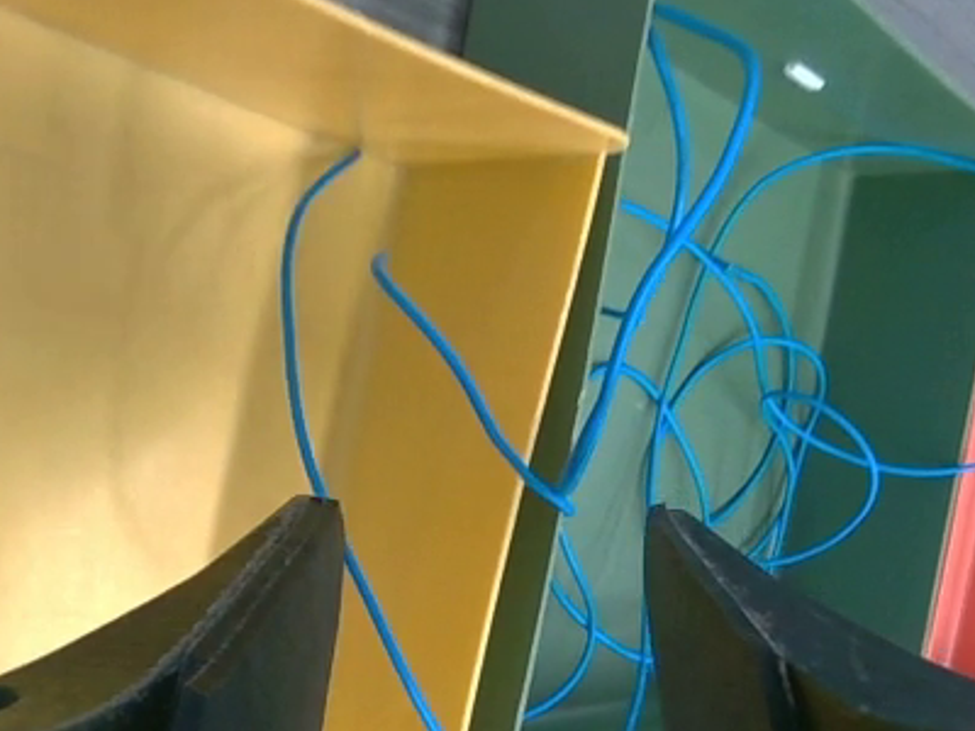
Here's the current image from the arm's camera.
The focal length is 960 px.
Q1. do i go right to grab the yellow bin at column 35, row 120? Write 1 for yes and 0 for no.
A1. 0

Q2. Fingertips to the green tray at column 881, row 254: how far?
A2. 232mm.

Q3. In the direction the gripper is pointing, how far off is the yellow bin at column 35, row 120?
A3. 59mm.

